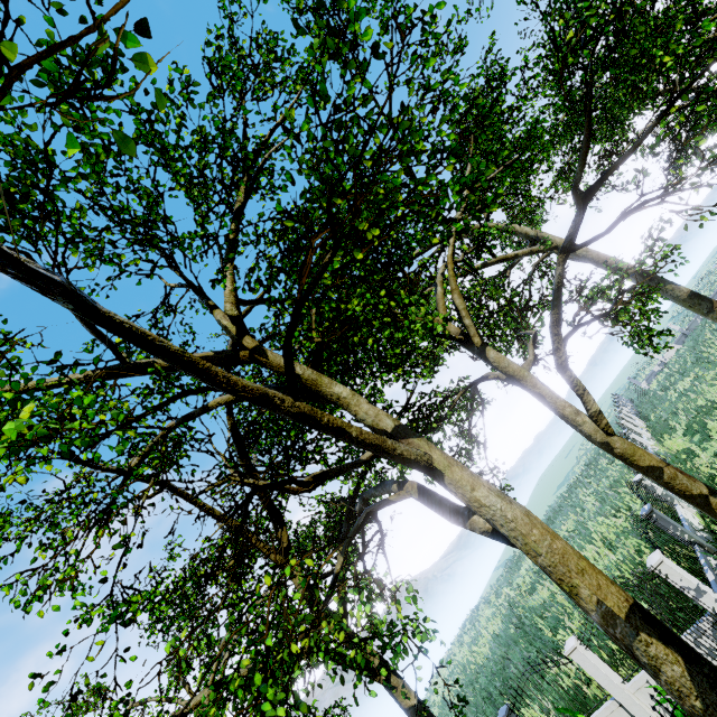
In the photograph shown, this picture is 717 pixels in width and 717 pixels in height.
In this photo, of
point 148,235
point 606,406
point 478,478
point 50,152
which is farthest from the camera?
point 606,406

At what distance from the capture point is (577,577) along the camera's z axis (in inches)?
176

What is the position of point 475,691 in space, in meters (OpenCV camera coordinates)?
(7.44, 21.18, 22.78)

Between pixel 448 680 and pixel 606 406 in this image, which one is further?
pixel 606 406

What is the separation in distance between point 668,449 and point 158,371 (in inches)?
1050

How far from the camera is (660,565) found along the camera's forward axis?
27.3ft

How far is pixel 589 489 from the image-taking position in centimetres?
2967

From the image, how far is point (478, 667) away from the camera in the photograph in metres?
24.1

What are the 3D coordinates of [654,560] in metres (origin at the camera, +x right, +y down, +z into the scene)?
(6.93, 4.73, 8.38)

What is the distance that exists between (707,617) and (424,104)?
40.3 ft

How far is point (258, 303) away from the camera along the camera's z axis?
8750mm

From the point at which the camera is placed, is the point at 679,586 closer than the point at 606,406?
Yes

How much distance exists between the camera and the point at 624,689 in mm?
8797

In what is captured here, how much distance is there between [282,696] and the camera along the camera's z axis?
489 cm

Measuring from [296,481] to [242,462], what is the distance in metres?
7.57

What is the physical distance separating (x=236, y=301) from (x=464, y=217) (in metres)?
5.02

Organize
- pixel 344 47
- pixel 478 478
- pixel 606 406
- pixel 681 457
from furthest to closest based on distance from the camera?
pixel 606 406, pixel 681 457, pixel 478 478, pixel 344 47

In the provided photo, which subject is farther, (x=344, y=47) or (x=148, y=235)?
(x=148, y=235)

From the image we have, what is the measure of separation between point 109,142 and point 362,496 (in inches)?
374

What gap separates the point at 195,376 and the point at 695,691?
6483mm

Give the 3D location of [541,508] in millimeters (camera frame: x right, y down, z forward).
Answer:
(28660, 23402, 56094)

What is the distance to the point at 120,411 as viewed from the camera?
4.83 meters

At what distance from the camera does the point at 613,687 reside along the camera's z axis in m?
8.89
